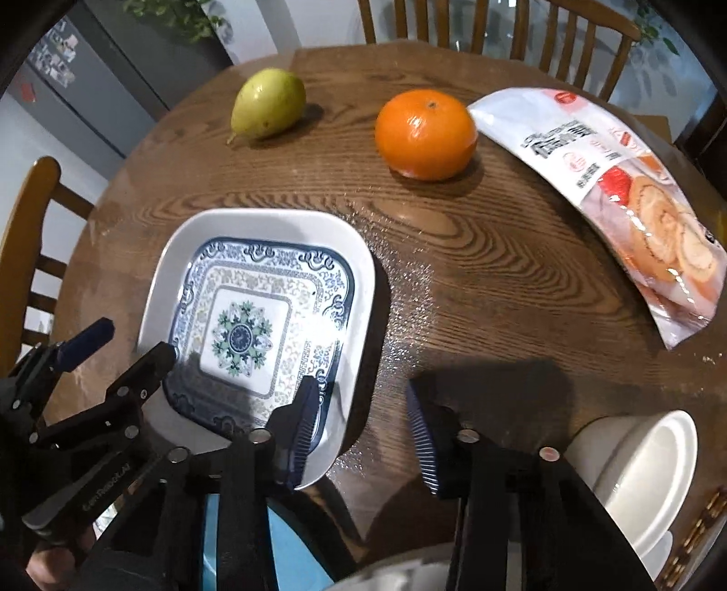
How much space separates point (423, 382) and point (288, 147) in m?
0.194

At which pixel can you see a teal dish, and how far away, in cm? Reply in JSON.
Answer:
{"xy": [291, 546], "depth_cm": 9.8}

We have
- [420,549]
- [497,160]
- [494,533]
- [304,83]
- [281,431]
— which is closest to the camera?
[494,533]

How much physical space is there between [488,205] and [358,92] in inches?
6.31

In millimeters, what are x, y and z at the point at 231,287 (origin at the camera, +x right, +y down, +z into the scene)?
(-81, -15, 162)

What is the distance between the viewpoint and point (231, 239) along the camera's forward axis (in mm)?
168

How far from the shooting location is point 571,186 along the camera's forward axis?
12.4cm

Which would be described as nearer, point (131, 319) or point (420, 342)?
point (420, 342)

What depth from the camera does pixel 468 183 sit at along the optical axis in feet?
0.522

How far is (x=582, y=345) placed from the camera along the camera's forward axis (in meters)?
0.127

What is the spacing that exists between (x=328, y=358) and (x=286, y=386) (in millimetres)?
28

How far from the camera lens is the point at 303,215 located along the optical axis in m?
0.145

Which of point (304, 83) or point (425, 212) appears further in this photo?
point (304, 83)

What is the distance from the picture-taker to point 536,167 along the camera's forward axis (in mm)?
136

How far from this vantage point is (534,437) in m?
0.121

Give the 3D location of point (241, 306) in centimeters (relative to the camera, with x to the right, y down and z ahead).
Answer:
(-7.2, -0.3, 15.9)

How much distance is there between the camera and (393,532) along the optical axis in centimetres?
12.0

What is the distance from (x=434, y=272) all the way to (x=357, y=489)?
0.126 metres
